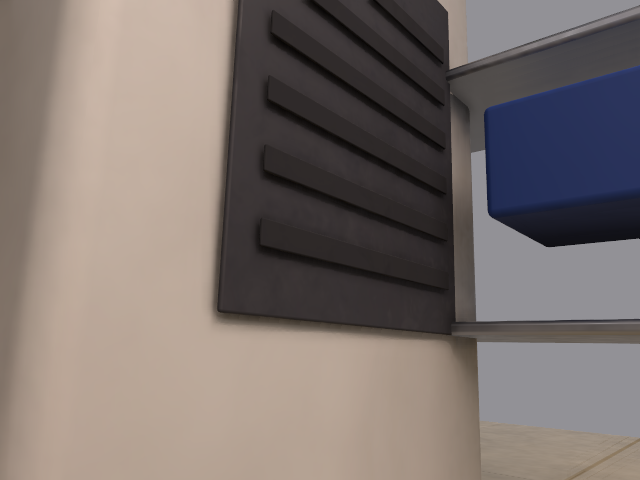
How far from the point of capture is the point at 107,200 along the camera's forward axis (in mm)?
434

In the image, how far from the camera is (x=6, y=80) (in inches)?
20.28

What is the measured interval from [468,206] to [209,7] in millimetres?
623

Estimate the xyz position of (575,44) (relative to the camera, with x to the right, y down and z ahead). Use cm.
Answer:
(40.1, -30.6, 83.1)

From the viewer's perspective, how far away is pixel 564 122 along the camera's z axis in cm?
74.2

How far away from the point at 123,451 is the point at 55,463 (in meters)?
0.052

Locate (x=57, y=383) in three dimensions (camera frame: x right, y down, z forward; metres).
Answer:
(-0.194, 0.106, 0.391)

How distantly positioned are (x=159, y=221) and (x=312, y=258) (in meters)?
0.196

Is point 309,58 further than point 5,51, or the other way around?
point 309,58

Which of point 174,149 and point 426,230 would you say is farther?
point 426,230

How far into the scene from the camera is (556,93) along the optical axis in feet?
2.482

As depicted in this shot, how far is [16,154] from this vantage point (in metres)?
0.462

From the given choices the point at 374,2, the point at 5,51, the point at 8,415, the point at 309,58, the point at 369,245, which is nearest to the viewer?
the point at 8,415

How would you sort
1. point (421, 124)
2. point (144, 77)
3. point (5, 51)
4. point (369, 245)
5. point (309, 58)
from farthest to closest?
point (421, 124) → point (369, 245) → point (309, 58) → point (5, 51) → point (144, 77)

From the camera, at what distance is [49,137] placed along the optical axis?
1.412 feet

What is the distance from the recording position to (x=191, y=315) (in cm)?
48.5

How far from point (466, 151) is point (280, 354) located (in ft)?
2.055

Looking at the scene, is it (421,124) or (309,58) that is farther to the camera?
(421,124)

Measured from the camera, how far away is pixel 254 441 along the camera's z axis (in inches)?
20.73

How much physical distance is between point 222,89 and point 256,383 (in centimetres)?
30.3

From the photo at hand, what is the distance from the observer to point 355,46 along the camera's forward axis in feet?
2.395

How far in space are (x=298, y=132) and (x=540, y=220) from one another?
0.412 metres

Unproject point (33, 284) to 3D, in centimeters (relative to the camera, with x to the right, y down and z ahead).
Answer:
(-21.8, 3.4, 40.3)
